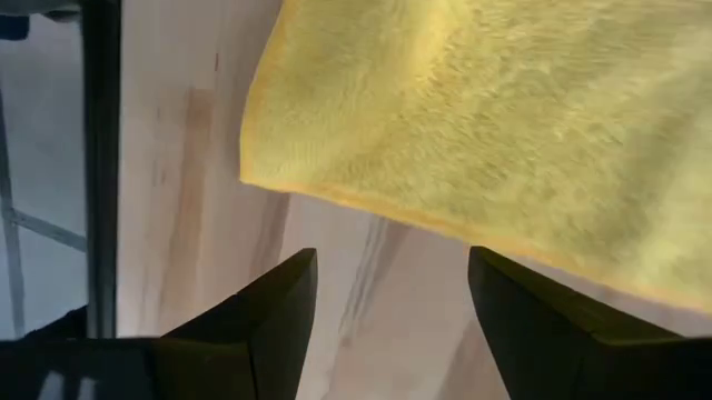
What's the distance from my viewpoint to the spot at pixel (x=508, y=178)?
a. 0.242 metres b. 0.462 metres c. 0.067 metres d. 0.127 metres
d
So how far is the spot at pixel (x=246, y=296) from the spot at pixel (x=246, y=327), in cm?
1.2 centimetres.
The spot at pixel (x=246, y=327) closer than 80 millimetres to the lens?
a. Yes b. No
a
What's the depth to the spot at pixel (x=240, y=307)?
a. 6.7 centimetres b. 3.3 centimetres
a
